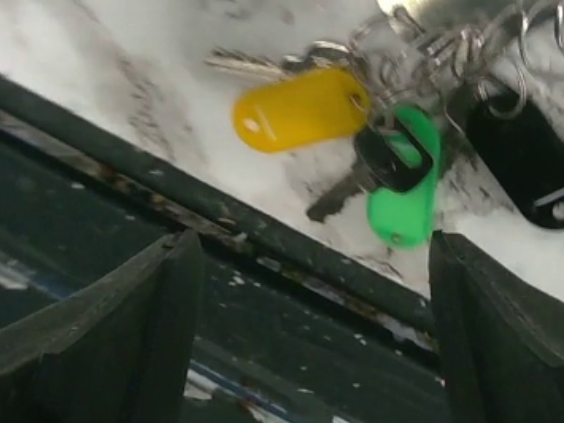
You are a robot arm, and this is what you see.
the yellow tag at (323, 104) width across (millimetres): 22
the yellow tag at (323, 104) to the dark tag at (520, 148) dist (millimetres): 60
